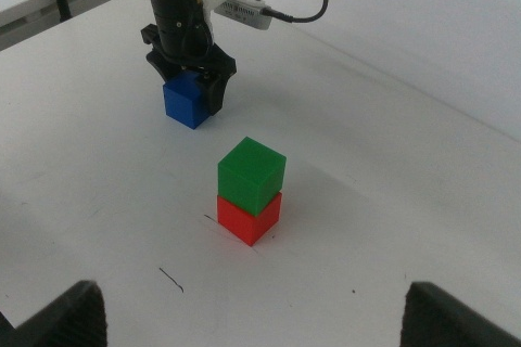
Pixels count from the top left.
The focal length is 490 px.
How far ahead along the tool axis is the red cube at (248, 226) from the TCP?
About 37.7 centimetres.

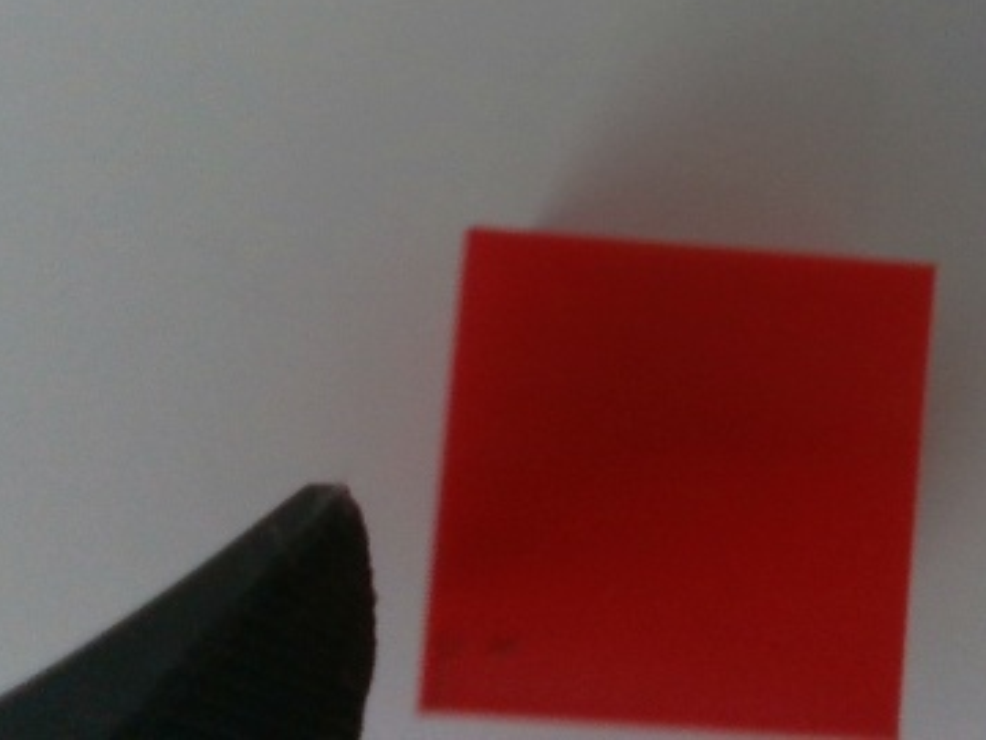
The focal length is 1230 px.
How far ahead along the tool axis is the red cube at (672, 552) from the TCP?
About 1.4 centimetres.

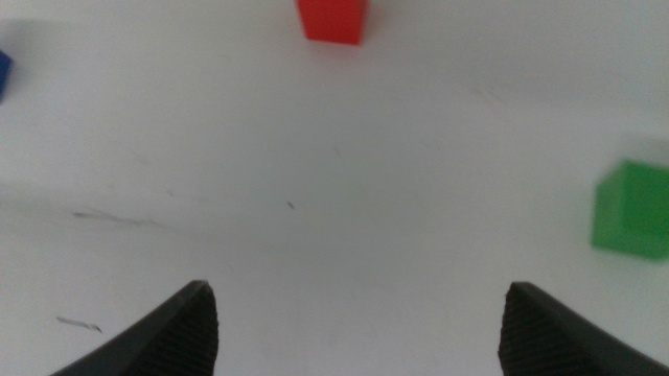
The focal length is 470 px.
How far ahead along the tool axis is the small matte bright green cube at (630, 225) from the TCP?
About 18.3 centimetres.

